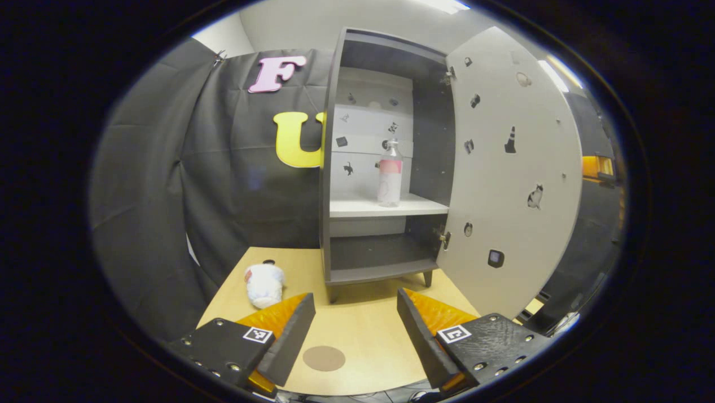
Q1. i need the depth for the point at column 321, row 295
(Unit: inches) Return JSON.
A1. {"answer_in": 22.3}

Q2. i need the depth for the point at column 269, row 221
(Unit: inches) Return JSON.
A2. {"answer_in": 33.6}

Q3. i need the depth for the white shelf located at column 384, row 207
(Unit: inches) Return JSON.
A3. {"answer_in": 19.0}

